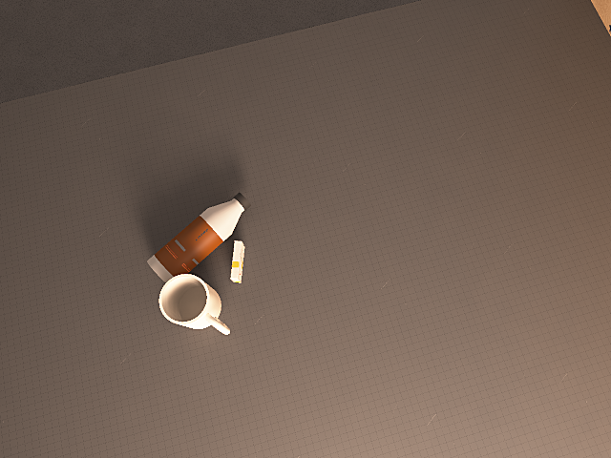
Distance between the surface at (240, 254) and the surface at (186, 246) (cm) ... 8
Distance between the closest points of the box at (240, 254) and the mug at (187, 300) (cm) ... 3
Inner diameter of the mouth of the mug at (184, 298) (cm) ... 6
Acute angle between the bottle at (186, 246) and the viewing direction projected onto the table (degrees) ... 48
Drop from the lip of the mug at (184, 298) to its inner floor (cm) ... 9
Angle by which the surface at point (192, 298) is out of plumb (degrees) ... 90
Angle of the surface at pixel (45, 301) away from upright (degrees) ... 90
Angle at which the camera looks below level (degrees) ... 74
